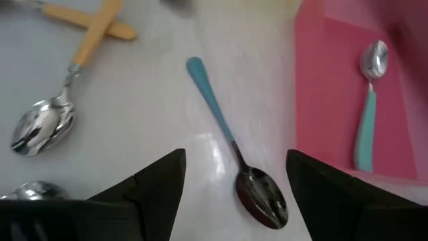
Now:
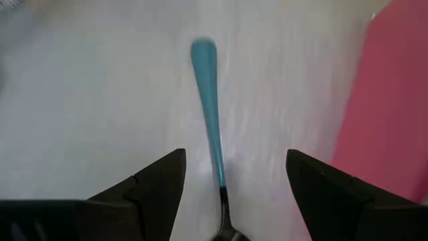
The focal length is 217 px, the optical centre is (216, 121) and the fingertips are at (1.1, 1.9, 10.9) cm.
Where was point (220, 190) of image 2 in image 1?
[231, 143]
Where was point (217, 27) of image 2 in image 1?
[198, 48]
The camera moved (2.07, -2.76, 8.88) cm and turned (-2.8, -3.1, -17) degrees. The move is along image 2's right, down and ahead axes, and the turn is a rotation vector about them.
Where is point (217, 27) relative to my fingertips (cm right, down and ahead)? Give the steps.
Match in image 1: (198, 48)
Lens distortion: small, but there's too little parallax to triangulate reliably
Depth ≈ 18.5 cm
Right of the camera = (x - centre x) × depth / focal length = (217 - 216) × 18.5 / 217 = 0.1 cm
Down from the camera = (y - centre y) × depth / focal length = (27 - 121) × 18.5 / 217 = -8.0 cm
Offset = (right, down, depth) - fingertips = (0.1, -8.0, 18.5) - (1.1, 1.9, 10.9) = (-1.0, -9.9, 7.6) cm
Would the fingertips close on that exact spot? no
